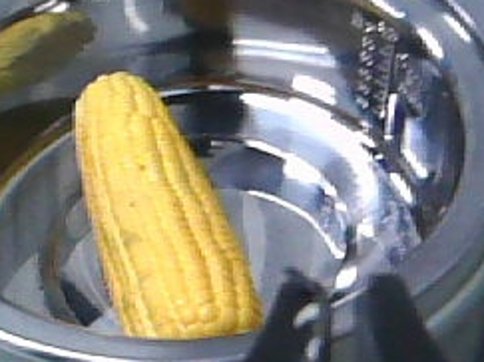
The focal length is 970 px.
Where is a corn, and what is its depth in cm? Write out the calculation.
Position in the image: (178, 271)
Endpoints: (93, 230), (214, 190)
Size in pixels = sqrt((214 - 93)^2 + (230 - 190)^2) = 127 px
True size: about 4.7 cm
Depth = focal length * true size / size in pixels = 970 * 4.7 / 127 = 35.9 cm
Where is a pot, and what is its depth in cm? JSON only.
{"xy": [333, 92], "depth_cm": 45.2}
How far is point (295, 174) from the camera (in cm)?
45.7
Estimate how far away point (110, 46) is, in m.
0.44
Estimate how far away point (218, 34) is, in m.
0.46
